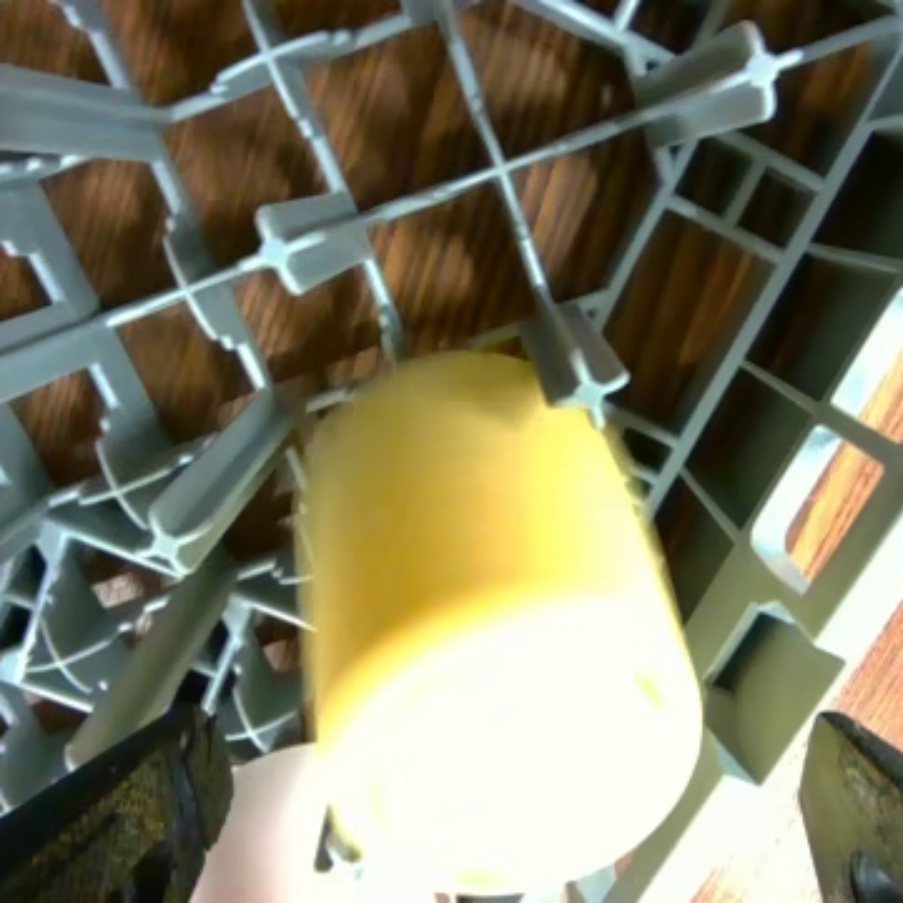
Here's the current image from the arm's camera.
### Left or right: which way must the jaws travel to line up with the rack at [16, 252]?
left

### How far does the rack at [16, 252] lie from the point of view of this shot?
19.1 cm

### Up or down in my own frame, to aim at the rack at [16, 252]?
up

